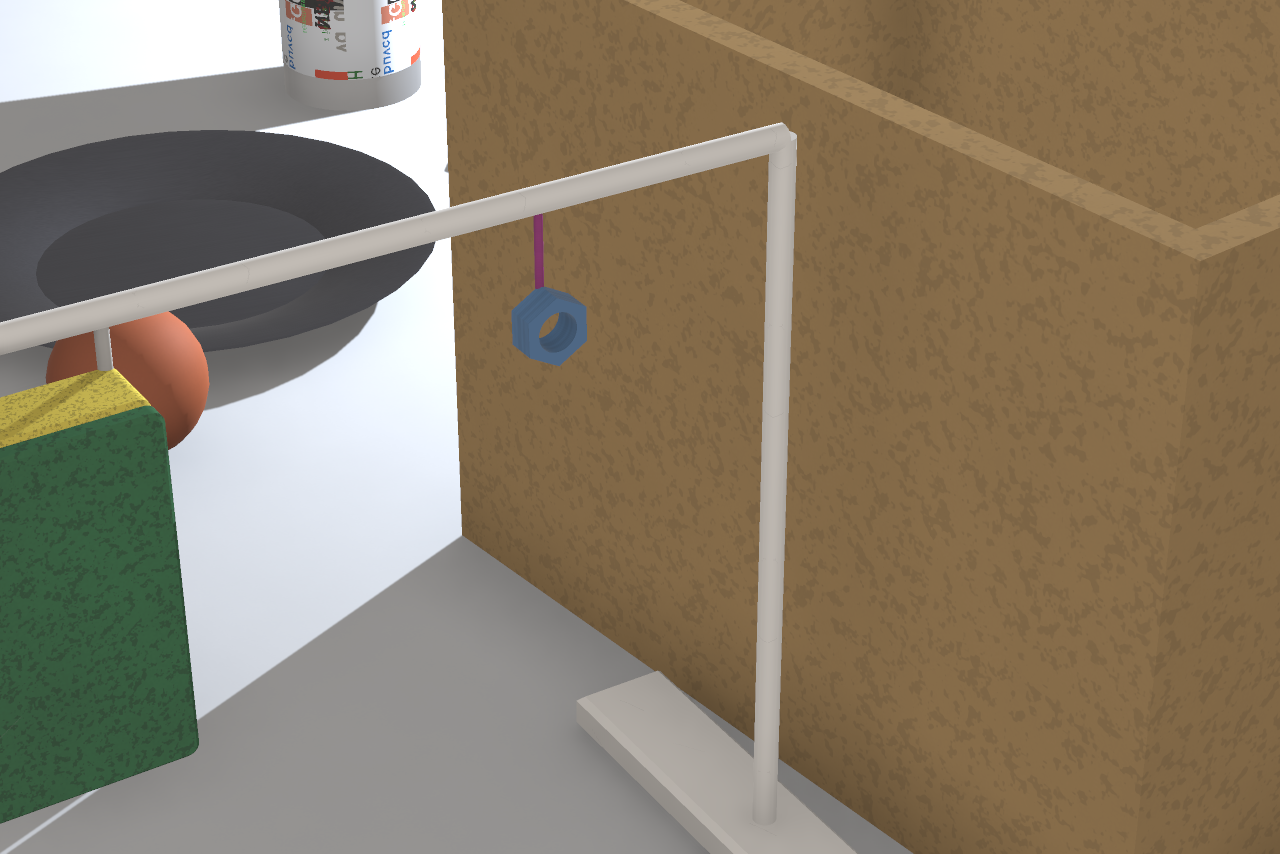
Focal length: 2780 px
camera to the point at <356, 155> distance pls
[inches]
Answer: around 46.4 in
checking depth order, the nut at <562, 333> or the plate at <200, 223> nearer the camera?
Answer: the nut
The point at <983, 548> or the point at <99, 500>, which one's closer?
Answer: the point at <99, 500>
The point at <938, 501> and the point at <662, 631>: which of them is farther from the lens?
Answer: the point at <662, 631>
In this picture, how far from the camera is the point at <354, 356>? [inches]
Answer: around 41.6 in
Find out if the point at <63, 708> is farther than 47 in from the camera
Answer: no
